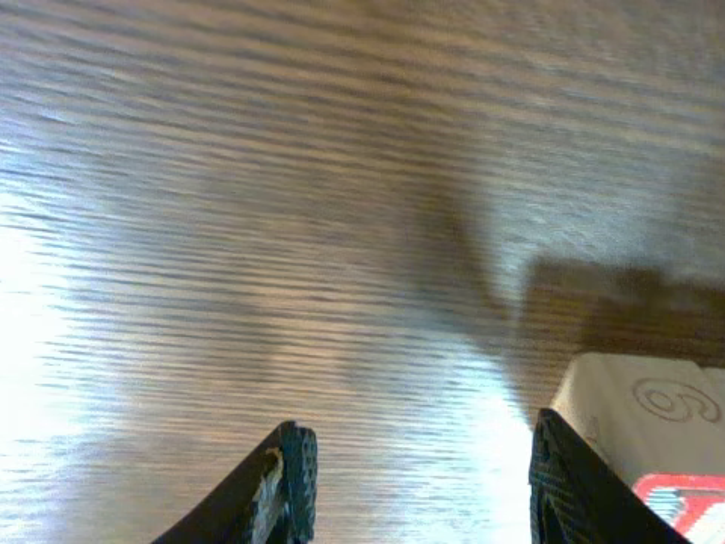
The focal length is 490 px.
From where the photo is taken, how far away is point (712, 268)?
0.091 meters

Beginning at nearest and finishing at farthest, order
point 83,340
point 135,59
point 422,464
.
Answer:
point 135,59
point 83,340
point 422,464

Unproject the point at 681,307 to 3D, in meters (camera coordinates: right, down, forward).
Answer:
(0.067, 0.007, 0.096)

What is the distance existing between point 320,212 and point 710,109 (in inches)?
2.62

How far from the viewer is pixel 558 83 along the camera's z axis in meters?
0.073

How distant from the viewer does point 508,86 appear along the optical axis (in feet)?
0.241

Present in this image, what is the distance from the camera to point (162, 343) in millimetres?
100

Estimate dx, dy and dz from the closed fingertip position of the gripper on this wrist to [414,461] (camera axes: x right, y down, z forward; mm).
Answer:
(5, 13, 26)

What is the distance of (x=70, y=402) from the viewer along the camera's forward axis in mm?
109

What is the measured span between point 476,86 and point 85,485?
0.414ft

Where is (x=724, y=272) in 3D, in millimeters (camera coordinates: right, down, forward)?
(72, 0, 91)

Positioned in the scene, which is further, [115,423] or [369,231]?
[115,423]

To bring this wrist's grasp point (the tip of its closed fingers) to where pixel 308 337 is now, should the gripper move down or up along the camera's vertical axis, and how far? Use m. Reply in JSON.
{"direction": "up", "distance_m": 0.021}

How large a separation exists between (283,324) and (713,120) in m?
0.084

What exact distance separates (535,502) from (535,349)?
3.0cm

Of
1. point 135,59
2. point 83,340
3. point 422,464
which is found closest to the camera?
point 135,59

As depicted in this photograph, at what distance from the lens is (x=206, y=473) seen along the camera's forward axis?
0.401ft

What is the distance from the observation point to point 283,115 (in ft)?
0.251

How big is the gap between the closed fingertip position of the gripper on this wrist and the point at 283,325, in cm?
3.3

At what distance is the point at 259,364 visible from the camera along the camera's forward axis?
4.07 inches

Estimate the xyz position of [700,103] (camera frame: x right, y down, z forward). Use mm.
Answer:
(55, -27, 74)

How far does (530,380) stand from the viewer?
0.106 meters

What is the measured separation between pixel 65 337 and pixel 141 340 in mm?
14

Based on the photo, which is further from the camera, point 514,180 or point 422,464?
point 422,464

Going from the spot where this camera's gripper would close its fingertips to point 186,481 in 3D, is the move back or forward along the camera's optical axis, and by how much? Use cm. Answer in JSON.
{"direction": "forward", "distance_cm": 2.9}

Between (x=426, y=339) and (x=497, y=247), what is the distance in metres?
0.025
